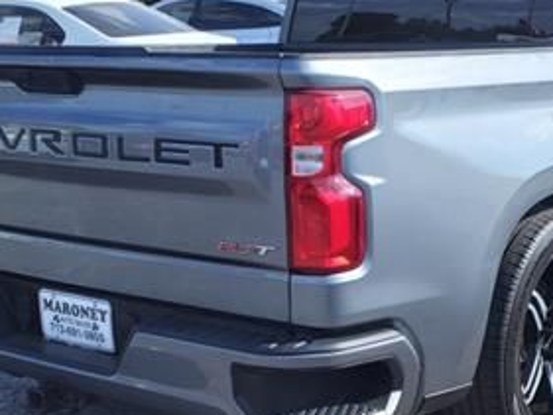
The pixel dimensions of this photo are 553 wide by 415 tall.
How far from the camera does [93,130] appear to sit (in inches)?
133

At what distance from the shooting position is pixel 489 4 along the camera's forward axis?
467 cm

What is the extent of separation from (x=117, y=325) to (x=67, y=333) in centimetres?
23

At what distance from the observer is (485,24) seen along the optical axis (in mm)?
4679

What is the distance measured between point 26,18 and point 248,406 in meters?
9.29

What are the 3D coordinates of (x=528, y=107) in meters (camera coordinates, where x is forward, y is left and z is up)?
(3.51, -0.77, 0.31)

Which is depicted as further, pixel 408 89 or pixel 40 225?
pixel 40 225

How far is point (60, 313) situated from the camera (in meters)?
3.58

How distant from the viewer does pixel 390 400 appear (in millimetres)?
3134

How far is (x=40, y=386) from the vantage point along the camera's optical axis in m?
4.08

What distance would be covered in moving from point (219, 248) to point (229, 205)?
13 centimetres

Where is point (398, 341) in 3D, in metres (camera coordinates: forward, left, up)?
(3.10, -0.33, -0.36)

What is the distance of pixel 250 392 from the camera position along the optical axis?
3.05 meters

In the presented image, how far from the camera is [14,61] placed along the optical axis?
3.59m

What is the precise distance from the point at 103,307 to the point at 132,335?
0.65 ft

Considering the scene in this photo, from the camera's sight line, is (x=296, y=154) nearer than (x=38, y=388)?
Yes

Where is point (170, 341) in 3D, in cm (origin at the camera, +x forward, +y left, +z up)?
(317, 29, -37)

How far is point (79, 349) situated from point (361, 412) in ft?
3.10

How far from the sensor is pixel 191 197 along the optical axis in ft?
10.4

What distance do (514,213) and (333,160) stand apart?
759mm
